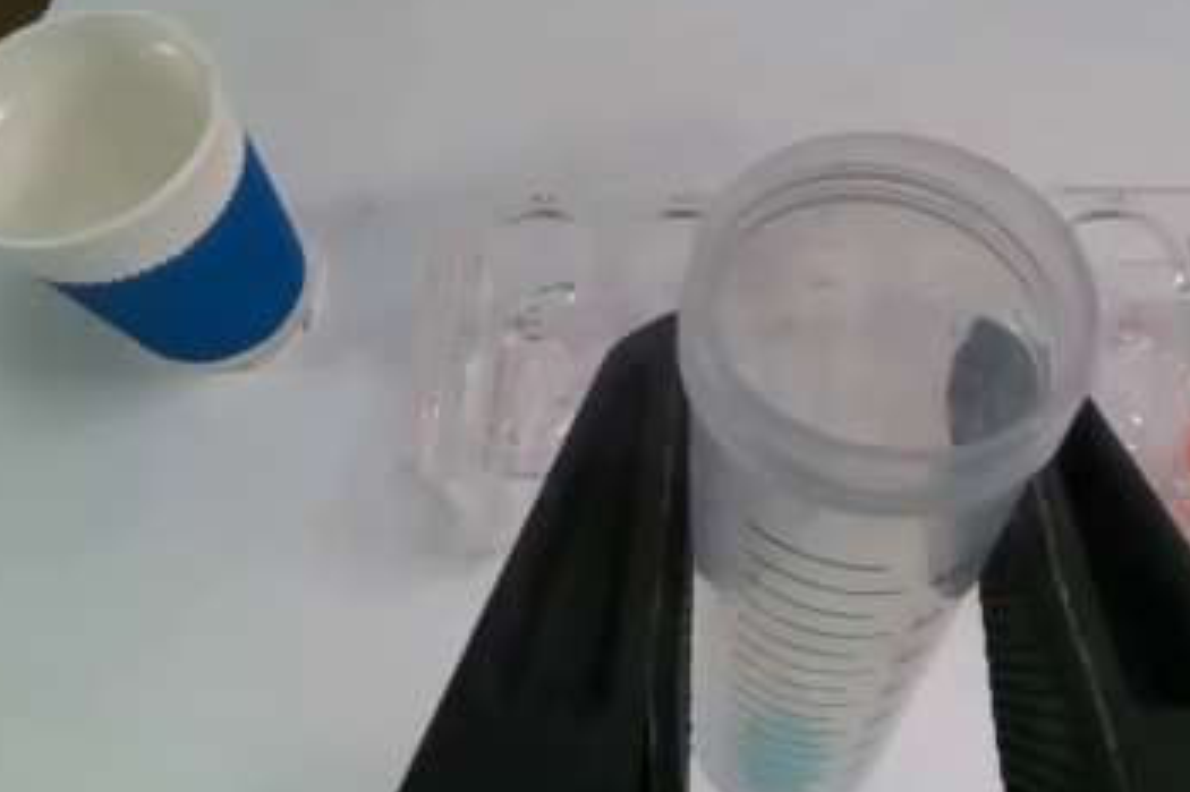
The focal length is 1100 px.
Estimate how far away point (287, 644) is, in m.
0.314
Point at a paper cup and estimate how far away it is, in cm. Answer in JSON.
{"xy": [117, 195], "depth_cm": 28.7}
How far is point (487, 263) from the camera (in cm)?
28.7
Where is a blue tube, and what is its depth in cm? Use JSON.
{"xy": [861, 474], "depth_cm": 8.7}
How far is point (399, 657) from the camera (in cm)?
31.1
